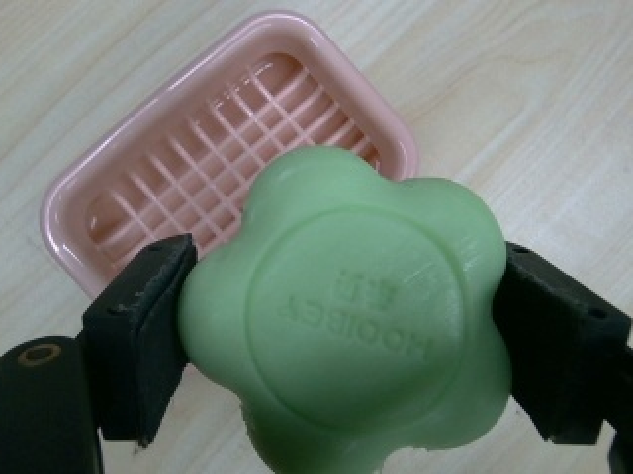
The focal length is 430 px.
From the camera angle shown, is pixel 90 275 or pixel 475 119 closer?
pixel 90 275

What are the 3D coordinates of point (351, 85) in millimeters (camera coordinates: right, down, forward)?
(12, -55, 157)

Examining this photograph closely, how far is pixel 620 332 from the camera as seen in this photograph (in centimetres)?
6.8

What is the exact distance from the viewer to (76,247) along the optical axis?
5.72 inches

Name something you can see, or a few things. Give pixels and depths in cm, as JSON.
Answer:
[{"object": "pink soap dish", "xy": [202, 139], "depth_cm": 16.5}, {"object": "green flower-shaped soap", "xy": [345, 322], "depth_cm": 7.3}]

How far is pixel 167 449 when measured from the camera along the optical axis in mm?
172

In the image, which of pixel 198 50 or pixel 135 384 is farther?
pixel 198 50

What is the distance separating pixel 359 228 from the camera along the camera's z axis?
7.3cm

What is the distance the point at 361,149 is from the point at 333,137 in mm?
12

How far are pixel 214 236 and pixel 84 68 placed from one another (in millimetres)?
91

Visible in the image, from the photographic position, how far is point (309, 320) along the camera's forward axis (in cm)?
7.3

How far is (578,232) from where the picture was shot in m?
0.194

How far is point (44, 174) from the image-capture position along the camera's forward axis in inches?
6.77

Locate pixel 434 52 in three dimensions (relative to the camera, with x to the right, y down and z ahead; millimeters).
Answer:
(52, -81, 191)

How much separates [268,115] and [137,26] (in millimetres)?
71

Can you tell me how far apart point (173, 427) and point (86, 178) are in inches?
4.11

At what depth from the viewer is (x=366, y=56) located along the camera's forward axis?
0.188 metres

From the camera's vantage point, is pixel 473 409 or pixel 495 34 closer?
pixel 473 409
